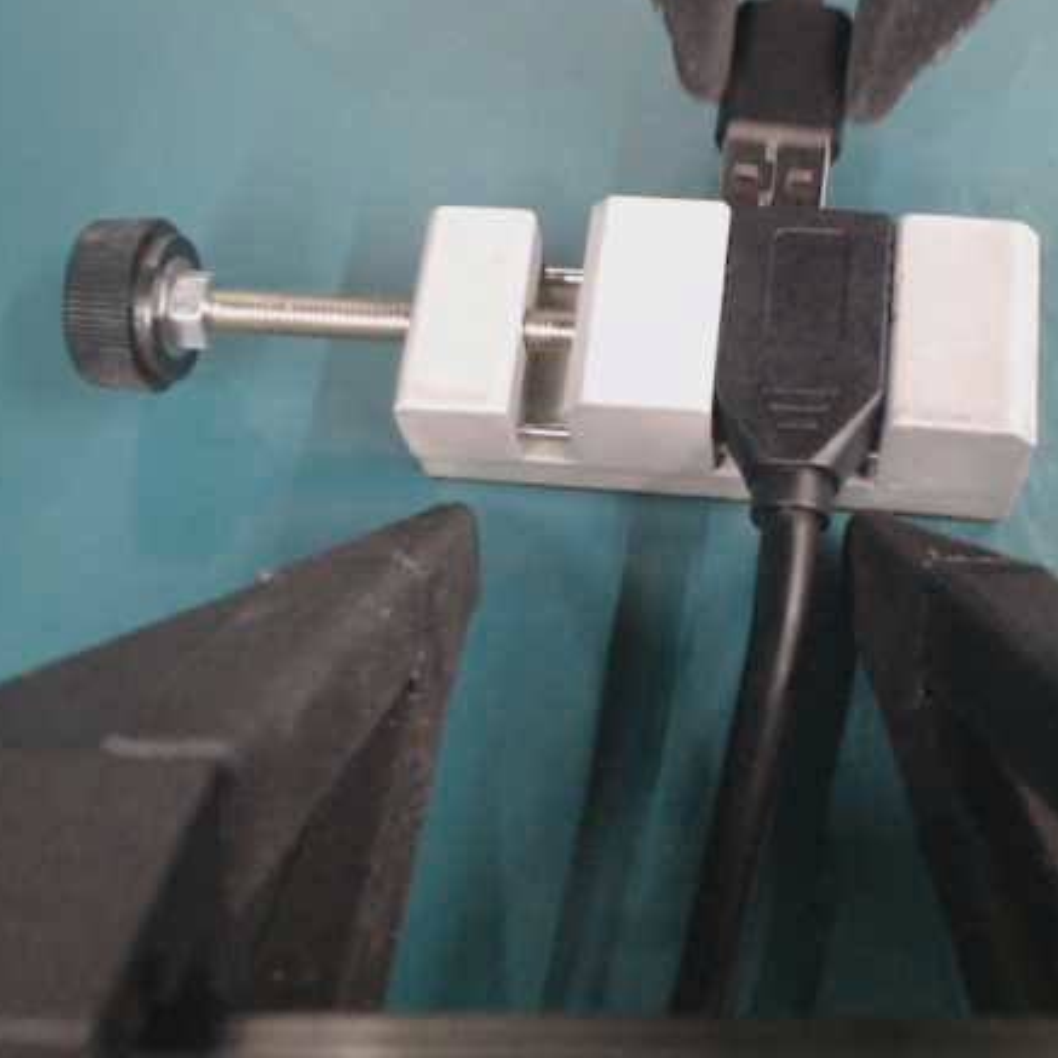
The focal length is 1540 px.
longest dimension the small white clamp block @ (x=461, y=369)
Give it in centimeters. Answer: 2.8 cm.
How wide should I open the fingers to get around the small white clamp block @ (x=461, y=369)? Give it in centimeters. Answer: 1.2 cm.
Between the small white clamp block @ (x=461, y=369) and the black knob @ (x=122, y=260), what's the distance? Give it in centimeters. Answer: 3.9 cm.
